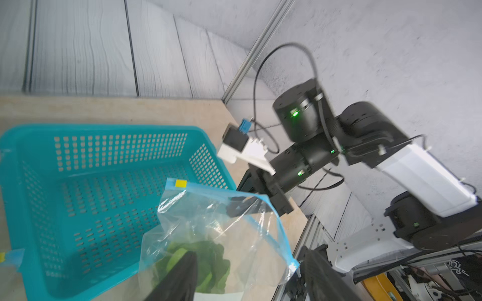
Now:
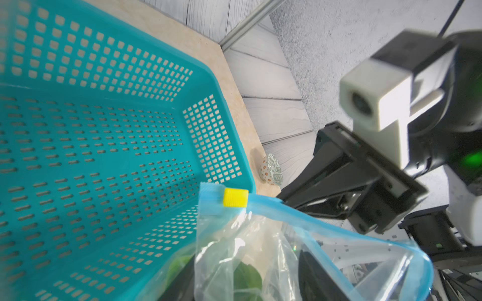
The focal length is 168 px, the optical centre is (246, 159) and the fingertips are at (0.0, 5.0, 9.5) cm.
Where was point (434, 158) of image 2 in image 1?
[310, 158]
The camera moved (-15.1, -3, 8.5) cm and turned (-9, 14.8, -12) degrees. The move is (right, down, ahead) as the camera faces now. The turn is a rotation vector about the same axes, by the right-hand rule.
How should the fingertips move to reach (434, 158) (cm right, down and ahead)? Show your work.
Same point in image 1: (310, 158)
Lens distortion: small
With the camera's turn undone = (310, 158) rotated by (9, -14.8, 12) degrees = (266, 141)
Shift in x = 266 - 434 = -168 px
Pixels from centre = 266 - 246 = 20 px
Depth = (focal length * move right - pixels from centre * move ahead) / shift = (168 * (-15.1) - 20 * 8.5) / (-168) = (-2536.8 - 170) / (-168) = -2706.8 / (-168) = 16.1 cm
Right of the camera = (x - centre x) * depth / focal length = (434 - 246) * 16.1 / 168 = 18.0 cm
Down from the camera = (y - centre y) * depth / focal length = (158 - 159) * 16.1 / 168 = -0.1 cm
Offset = (right, down, depth) - fingertips = (18.0, -0.1, 16.1) - (0.0, 5.0, 9.5) = (18.0, -5.1, 6.6) cm
Between the fingers? no
